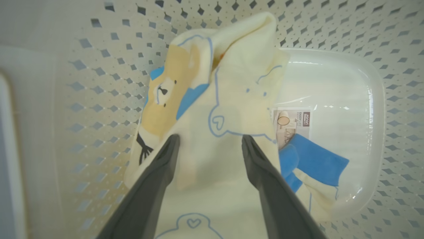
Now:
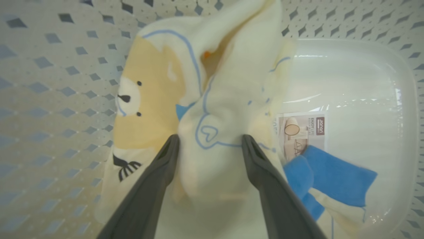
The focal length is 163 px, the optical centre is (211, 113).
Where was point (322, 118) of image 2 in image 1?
[308, 113]
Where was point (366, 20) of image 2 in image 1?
[345, 38]
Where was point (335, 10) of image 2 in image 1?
[321, 28]
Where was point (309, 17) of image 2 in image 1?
[301, 32]
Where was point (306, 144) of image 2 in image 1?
[294, 133]
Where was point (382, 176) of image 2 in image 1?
[354, 162]
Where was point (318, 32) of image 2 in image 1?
[308, 44]
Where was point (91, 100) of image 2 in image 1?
[129, 85]
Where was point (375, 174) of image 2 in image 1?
[347, 160]
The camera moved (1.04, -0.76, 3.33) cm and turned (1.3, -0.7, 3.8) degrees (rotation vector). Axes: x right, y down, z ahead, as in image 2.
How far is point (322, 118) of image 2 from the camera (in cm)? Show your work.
Match in image 1: (308, 113)
Lens distortion: small
With the camera's turn undone = (308, 113) rotated by (-1.3, 0.7, -3.8) degrees = (311, 110)
Parallax in x = 311 - 322 = -11 px
Pixels from centre = 311 - 211 = 100 px
Depth = (focal length · move right - pixels from centre · move ahead) / parallax = (163 · 1.04 - 100 · 3.33) / (-11) = (169.52 - 333) / (-11) = -163.48 / (-11) = 14.9 cm
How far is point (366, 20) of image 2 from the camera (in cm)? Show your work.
Match in image 1: (345, 38)
Lens distortion: too large to triangulate
Estimated depth ≈ 9.8 cm
